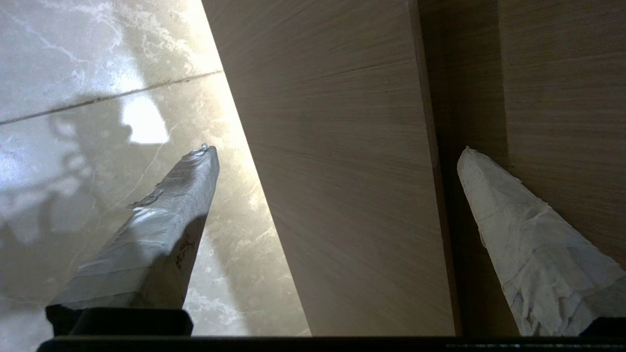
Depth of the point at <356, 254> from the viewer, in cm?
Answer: 21.4 cm
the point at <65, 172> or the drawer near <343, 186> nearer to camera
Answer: The drawer near <343, 186>
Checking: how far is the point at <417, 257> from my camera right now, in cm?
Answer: 15.8 cm
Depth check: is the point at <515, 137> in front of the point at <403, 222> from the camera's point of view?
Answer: Yes
